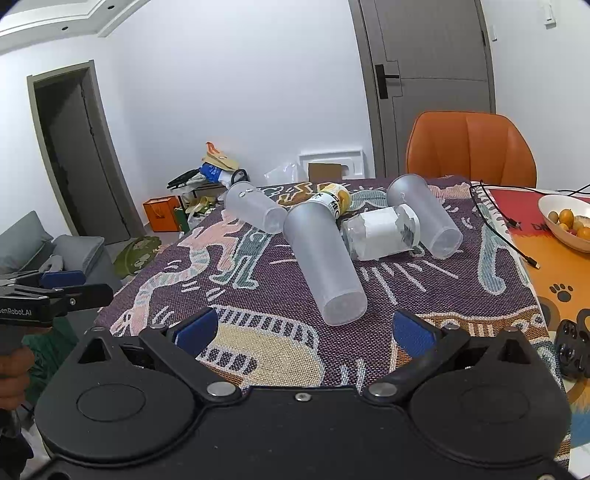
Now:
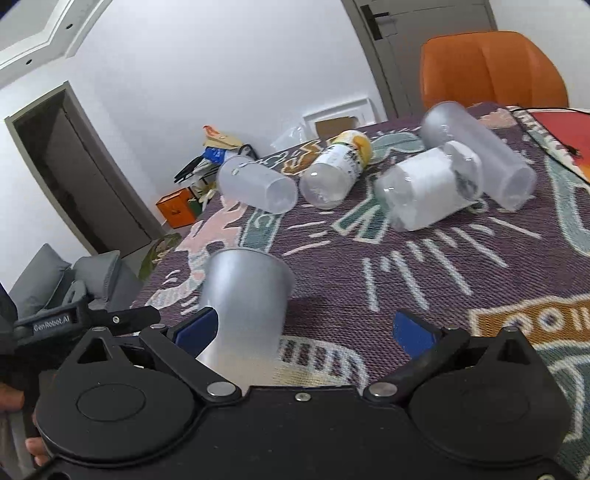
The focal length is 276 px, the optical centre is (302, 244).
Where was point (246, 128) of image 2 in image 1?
[244, 154]
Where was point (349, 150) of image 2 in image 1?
[333, 200]
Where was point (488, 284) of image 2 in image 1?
[409, 300]
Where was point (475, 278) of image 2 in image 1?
[402, 295]
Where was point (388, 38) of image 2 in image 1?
[392, 99]
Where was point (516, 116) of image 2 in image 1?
[474, 191]
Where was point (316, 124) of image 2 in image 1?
[309, 164]
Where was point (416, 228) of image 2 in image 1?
[366, 259]
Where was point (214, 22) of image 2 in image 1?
[241, 47]
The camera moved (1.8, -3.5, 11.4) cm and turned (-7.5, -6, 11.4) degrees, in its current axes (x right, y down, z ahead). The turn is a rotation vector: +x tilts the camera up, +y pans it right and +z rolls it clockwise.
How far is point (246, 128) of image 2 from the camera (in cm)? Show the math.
Same point in image 1: (244, 154)
Lens distortion: too large to triangulate
Depth by eye: about 183.0 cm
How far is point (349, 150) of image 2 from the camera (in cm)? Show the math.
Same point in image 1: (333, 200)
Lens distortion: small
Corrected for the turn = (333, 200) rotated by (7.5, 6, -11.4) degrees = (351, 153)
Disparity in y = 153 - 150 = 3 px, too small to triangulate
Depth by eye: about 35.1 cm
